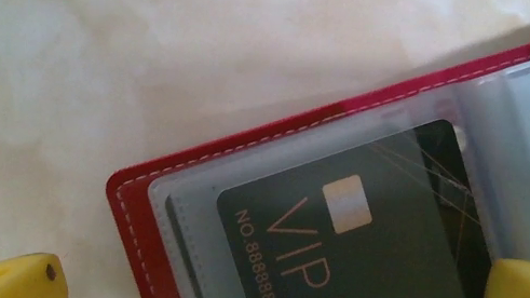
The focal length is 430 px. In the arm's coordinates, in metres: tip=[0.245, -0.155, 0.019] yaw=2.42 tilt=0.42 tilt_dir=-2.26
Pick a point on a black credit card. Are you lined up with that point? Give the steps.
Black credit card: at (358, 248)
Spot straight below the gripper: (275, 278)
Gap right in the image: about 0.018 m
Gap up in the image: about 0.008 m
Image right, in the arm's axes = (cos(yaw), sin(yaw)) = (cos(2.42), sin(2.42)) = (-0.751, 0.661)
Image up, in the arm's axes = (-sin(yaw), cos(yaw)) = (-0.661, -0.751)
Move = gap right * image right + gap up * image up = 0.018 * (-0.751, 0.661) + 0.008 * (-0.661, -0.751) = (-0.019, 0.006) m
New position = tip + move = (0.245, -0.155) + (-0.019, 0.006) = (0.226, -0.149) m
Distance to move = sqrt((-0.019)^2 + 0.006^2) = 0.01992 m
Lined up (within 0.02 m)? 0.01992 < 0.02, so yes
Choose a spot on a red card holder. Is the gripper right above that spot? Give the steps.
Red card holder: at (128, 185)
Spot straight below the gripper: (275, 278)
Gap right in the image: about -0.033 m
Gap up in the image: about 0.020 m
Image right, in the arm's axes = (cos(yaw), sin(yaw)) = (cos(2.42), sin(2.42)) = (-0.751, 0.661)
Image up, in the arm's axes = (-sin(yaw), cos(yaw)) = (-0.661, -0.751)
Move = gap right * image right + gap up * image up = -0.033 * (-0.751, 0.661) + 0.020 * (-0.661, -0.751) = (0.012, -0.037) m
New position = tip + move = (0.245, -0.155) + (0.012, -0.037) = (0.257, -0.192) m
Distance to move = sqrt(0.012^2 + (-0.037)^2) = 0.039 m
Lined up (within 0.02 m)? 0.039 >= 0.02, so no
